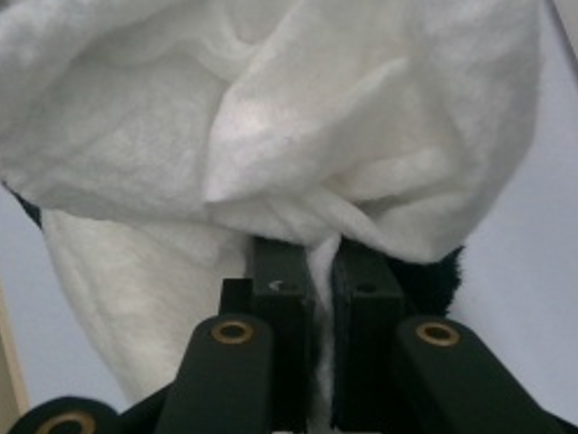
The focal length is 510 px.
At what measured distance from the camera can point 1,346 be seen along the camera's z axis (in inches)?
13.86

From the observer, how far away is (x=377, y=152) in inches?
3.68

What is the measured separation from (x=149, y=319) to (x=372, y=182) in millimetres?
54

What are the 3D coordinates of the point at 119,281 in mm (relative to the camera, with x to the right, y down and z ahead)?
(-37, 14, 108)

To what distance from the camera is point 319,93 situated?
0.294 feet

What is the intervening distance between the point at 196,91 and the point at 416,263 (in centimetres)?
5.6

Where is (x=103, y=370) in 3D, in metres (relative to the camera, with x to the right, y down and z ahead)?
(-0.087, 0.072, 0.231)

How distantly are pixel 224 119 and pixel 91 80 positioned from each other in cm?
2.5

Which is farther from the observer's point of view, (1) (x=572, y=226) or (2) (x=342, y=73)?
(1) (x=572, y=226)

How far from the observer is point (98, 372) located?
23.0cm

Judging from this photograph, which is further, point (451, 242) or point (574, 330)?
point (574, 330)

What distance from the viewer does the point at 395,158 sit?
94mm

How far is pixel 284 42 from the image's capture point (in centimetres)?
8.8

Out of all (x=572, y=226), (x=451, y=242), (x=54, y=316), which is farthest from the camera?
(x=572, y=226)

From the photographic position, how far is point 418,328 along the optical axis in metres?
0.073

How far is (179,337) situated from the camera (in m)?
0.107

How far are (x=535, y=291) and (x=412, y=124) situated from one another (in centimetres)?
19.3

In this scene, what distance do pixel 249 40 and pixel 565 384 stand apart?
22.2 centimetres

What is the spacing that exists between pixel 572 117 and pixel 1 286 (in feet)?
1.032

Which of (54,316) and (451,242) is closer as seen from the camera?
(451,242)

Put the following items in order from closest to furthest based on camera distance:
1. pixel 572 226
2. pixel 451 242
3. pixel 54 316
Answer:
pixel 451 242
pixel 54 316
pixel 572 226

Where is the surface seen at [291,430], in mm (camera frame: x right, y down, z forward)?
(0, 34, 81)

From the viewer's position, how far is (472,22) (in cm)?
7.9
